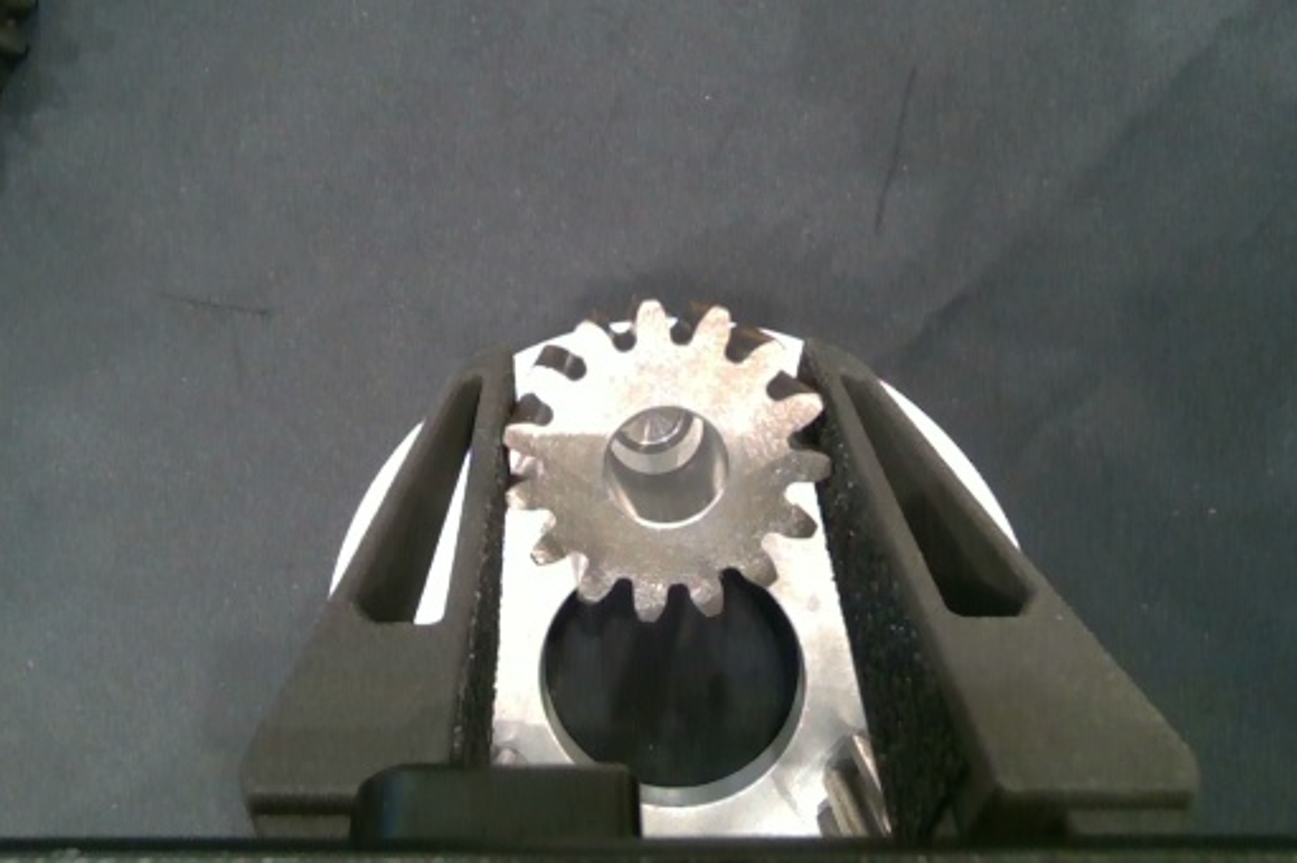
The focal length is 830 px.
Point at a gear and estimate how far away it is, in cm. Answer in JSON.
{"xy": [635, 508], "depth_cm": 10.8}
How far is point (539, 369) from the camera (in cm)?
10.3
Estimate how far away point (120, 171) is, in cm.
17.3
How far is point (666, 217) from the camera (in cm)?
16.2
